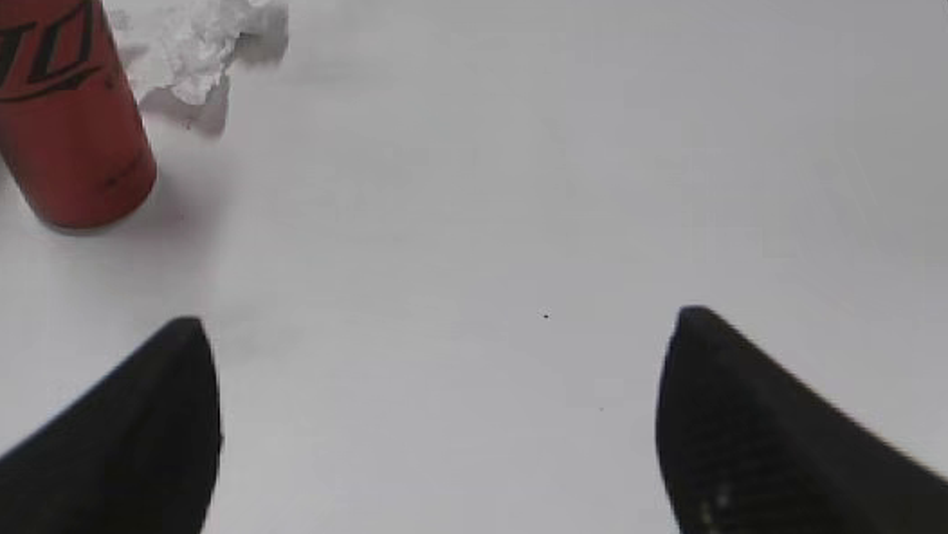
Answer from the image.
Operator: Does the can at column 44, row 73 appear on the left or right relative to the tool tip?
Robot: left
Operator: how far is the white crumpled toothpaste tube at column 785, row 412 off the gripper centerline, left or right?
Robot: There isn't a white crumpled toothpaste tube in this view.
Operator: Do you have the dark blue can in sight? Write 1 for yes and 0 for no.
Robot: 0
